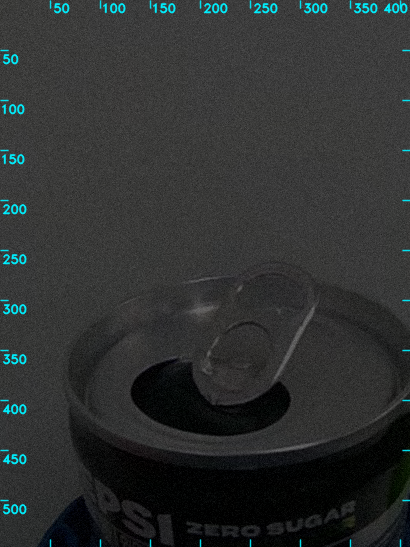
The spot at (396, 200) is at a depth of 22.1 cm.
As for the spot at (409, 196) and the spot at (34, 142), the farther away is the spot at (409, 196).
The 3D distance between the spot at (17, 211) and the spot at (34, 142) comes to 2.2 cm.
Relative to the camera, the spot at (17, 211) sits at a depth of 19.6 cm.
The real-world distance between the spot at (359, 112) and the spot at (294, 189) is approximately 3.6 cm.
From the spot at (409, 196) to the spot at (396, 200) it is 0.6 cm.
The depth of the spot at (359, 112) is 20.9 cm.
